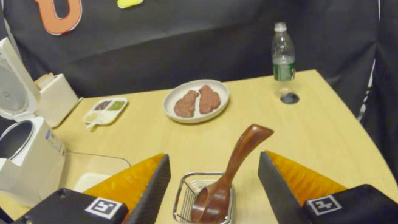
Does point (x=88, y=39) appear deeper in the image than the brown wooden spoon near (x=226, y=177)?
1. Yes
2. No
1. Yes

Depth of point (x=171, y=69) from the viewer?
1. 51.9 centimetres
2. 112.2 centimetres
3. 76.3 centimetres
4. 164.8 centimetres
3. 76.3 centimetres

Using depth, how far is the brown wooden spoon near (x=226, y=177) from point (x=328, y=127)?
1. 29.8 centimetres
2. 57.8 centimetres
1. 29.8 centimetres

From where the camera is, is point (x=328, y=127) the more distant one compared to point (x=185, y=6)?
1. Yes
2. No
2. No

